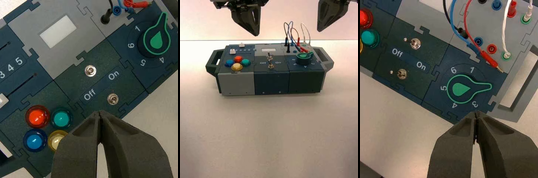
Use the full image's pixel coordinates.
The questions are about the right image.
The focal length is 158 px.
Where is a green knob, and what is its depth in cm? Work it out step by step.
Pixel: (462, 89)
Edges: (463, 103), (472, 79)
Apparent size = √((472 − 463)² + (103 − 79)²) = 26 px
Actual size ≈ 3.6 cm
Depth = focal length × actual size / apparent size = 158 × 3.6 / 26 = 21.9 cm
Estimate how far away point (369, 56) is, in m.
0.258
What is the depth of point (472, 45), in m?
0.199
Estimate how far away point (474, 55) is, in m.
0.231
